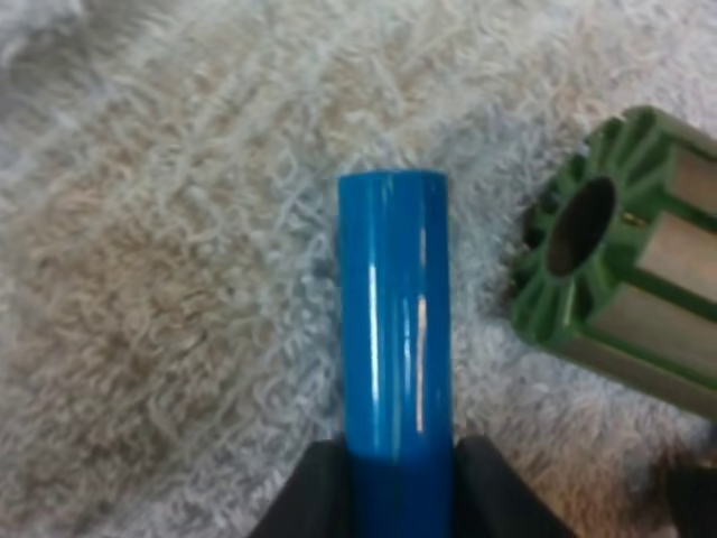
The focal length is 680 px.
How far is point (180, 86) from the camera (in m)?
0.110
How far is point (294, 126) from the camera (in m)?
0.114
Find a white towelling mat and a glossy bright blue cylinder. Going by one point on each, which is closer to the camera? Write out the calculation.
White towelling mat: pixel (168, 223), depth ≈ 11.1 cm
Glossy bright blue cylinder: pixel (396, 325), depth ≈ 8.9 cm
Compare the depths: 8.9 < 11.1
Answer: glossy bright blue cylinder
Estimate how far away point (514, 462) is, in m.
0.126
